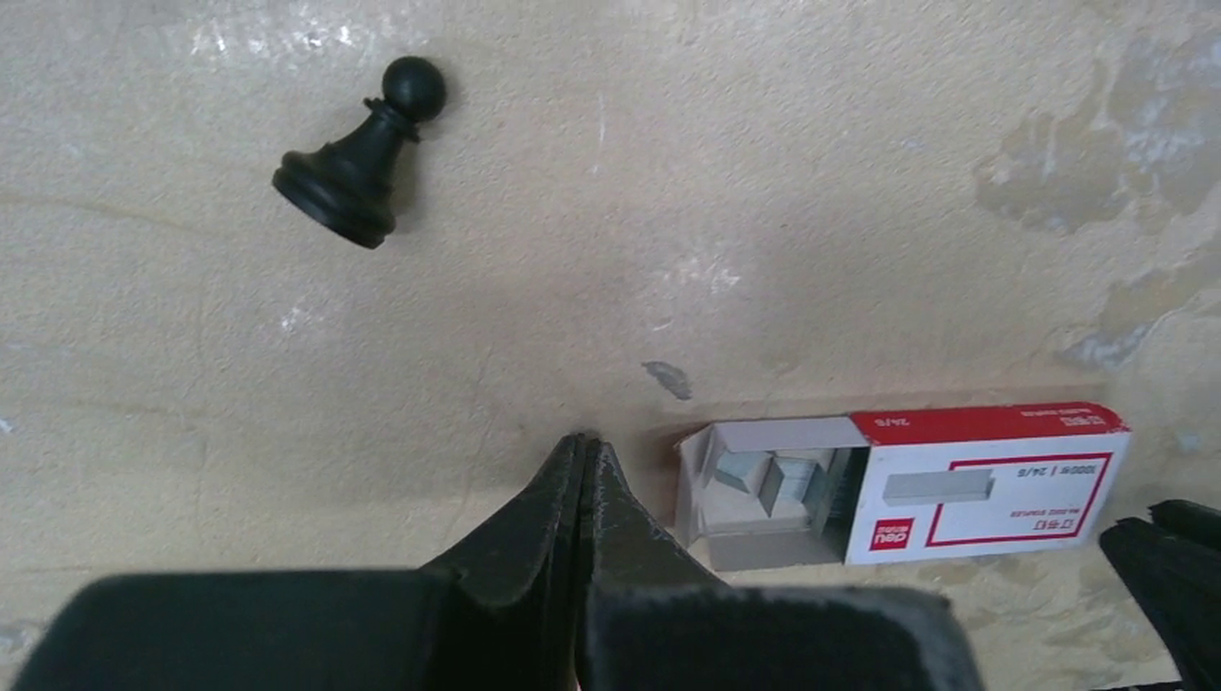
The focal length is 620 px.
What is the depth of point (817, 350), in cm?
14.5
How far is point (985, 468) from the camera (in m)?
0.147
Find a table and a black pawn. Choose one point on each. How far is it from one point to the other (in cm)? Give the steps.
Table: at (863, 216), depth ~ 13.2 cm
Black pawn: at (352, 164), depth ~ 10.3 cm
Difference across the image ~ 9.7 cm
Depth difference = 13.2 - 10.3 = 2.9 cm
Total distance = sqrt(difference across the image**2 + depth difference**2) = sqrt(9.7**2 + 2.9**2) = 10.1 cm
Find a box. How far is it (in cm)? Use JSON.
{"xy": [992, 491], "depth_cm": 15.1}
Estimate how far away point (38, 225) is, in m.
0.116
